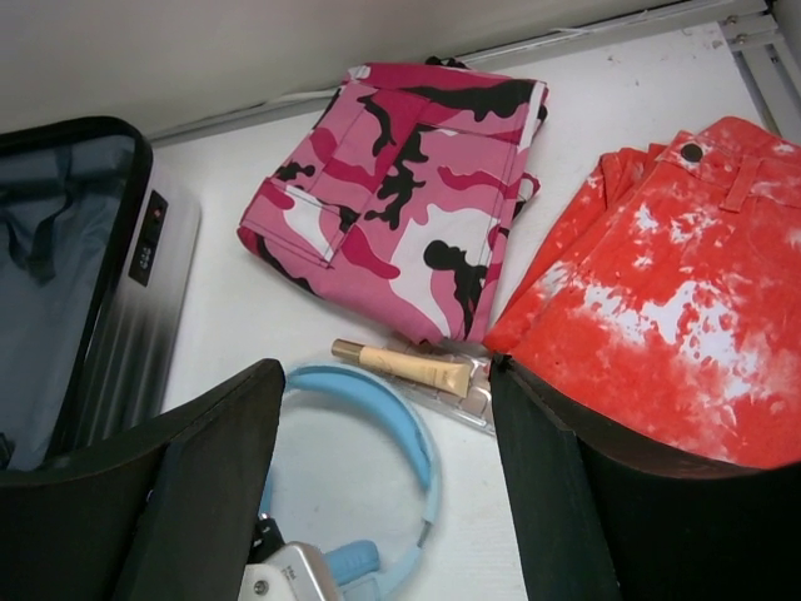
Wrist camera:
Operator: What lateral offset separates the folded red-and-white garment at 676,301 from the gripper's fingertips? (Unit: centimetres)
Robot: 21.8 cm to the right
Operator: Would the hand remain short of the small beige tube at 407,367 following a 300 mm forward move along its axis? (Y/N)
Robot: N
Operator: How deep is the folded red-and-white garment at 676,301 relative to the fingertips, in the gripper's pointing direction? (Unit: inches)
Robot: roughly 6.4 in
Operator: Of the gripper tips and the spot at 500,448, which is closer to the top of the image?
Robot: the gripper tips
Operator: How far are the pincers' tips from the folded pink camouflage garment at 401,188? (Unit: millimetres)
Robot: roughly 371 mm
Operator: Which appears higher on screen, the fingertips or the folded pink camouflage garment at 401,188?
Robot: the folded pink camouflage garment at 401,188
